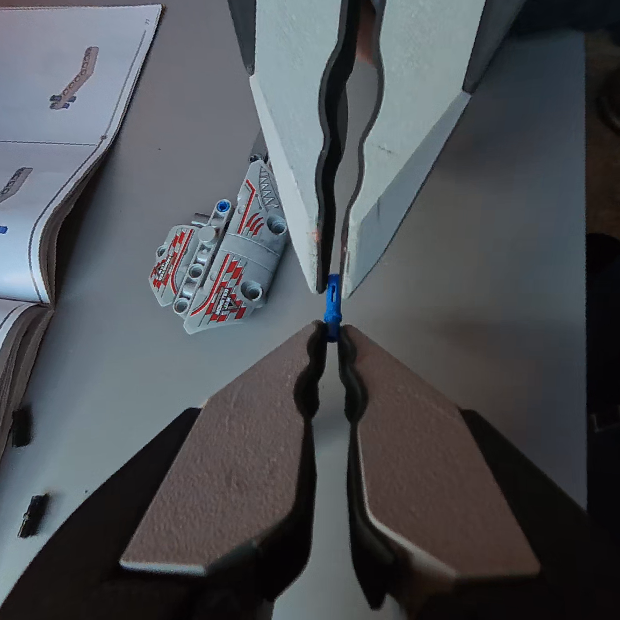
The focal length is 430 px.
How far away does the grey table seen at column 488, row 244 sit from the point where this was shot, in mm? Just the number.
186

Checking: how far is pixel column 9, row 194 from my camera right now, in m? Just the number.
0.227

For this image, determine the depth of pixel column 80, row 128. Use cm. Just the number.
25.7

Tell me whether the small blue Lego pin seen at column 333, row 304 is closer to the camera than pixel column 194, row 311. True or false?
True

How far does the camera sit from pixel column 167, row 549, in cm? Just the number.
6.3

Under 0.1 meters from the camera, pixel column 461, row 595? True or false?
True

